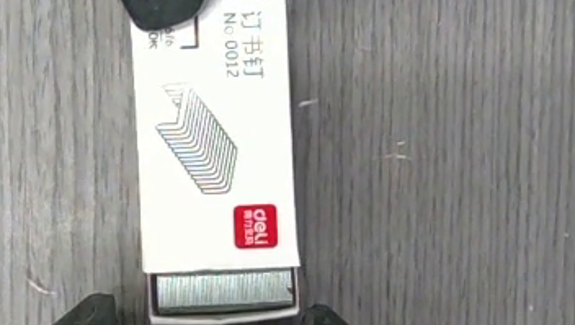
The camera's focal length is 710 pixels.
The depth of the white cardboard box at x=218, y=136 is 14 cm.
As the crow flies, the white cardboard box at x=218, y=136 to the spot at x=566, y=149 is 8 cm.
The spot at x=118, y=232 appears at a camera distance of 15 cm.
The spot at x=566, y=149 has a depth from the camera of 16 cm.
Of the two, the spot at x=552, y=177 and the spot at x=182, y=186, the one nearest the camera is the spot at x=182, y=186.
In this image, the depth of the spot at x=404, y=232 is roughly 16 cm.
The spot at x=111, y=40 has a depth from the camera of 15 cm.
The range from the camera to the spot at x=427, y=190 is 16 cm.
